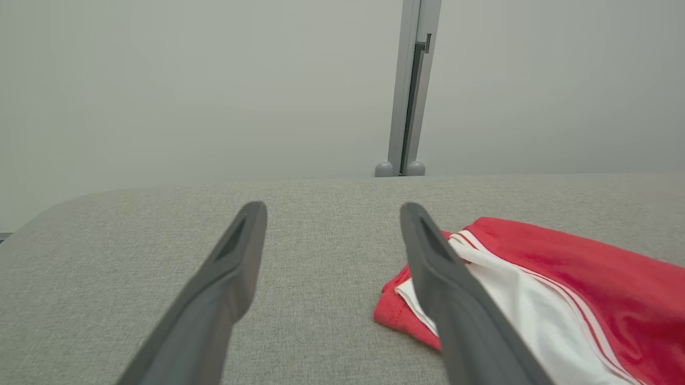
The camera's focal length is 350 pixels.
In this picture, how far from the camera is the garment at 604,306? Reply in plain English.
About 212mm.
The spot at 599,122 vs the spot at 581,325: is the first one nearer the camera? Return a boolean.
false
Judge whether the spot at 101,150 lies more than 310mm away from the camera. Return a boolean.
true
